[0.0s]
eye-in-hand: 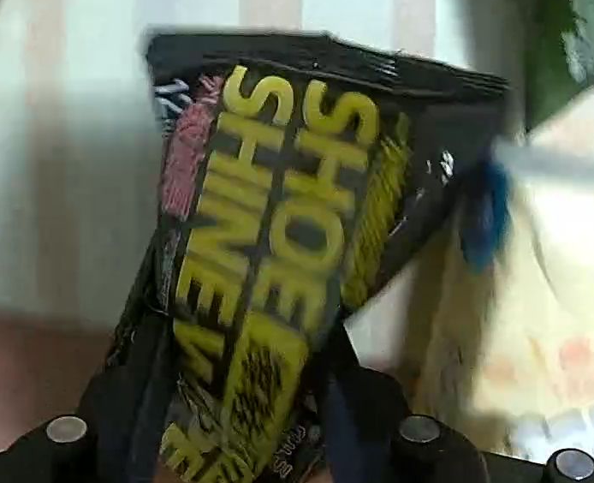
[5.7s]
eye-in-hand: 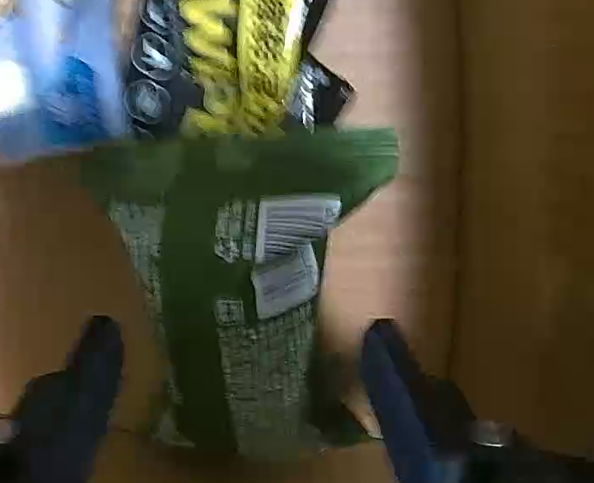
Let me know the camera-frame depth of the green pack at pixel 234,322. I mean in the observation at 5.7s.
From the lens, the green pack at pixel 234,322 is about 12.1 cm away.
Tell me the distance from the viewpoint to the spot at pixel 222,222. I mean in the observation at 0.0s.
Along the camera's viewing axis, the spot at pixel 222,222 is 9.7 cm out.
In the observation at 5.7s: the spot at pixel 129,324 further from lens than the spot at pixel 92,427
yep
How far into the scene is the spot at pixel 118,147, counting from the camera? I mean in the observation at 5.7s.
The camera is separated from the spot at pixel 118,147 by 12.7 cm.
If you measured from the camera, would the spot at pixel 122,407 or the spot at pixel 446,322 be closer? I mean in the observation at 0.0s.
Between the spot at pixel 122,407 and the spot at pixel 446,322, the lens is nearest to the spot at pixel 122,407.
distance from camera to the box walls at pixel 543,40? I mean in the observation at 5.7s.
The box walls at pixel 543,40 lie at roughly 10.4 cm from the camera.
